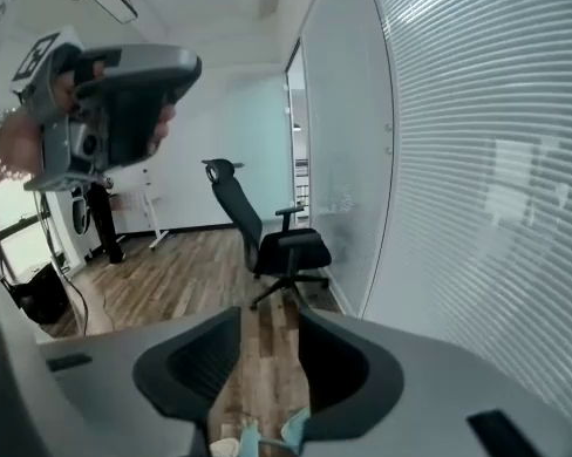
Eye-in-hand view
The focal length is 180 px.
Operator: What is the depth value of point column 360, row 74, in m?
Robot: 0.698
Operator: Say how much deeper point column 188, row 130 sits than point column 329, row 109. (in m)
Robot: 1.029
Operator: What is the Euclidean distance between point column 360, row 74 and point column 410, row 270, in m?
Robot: 0.960
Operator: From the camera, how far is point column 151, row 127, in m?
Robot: 0.126
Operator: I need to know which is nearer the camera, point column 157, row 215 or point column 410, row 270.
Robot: point column 410, row 270
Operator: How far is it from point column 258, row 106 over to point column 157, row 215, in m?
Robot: 2.346
